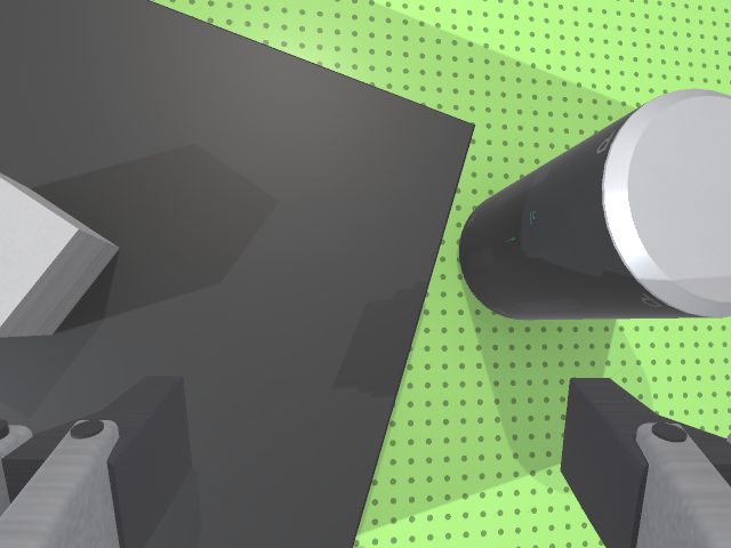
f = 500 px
**depth from camera for the cube located at [42, 262]**
about 10.5 cm

**How far is the box located at [227, 254] from where the picture was taken?**
about 13.9 cm

**Q: distance between the box located at [227, 254] and the cube located at [42, 262]?**
about 4.5 cm

**Does the surface at [356, 43] or the surface at [168, 45] sit farther from the camera?**
the surface at [356, 43]

**What's the length of the vector from the can located at [615, 222] to the surface at [168, 45]?**
about 13.3 cm

**Depth to the can located at [615, 222], please.**
about 13.5 cm

**How far is the surface at [508, 311] from me, looking through this camera?**
about 23.0 cm

**How far does the surface at [561, 214] lie from the point of view of this shot?**
about 15.7 cm

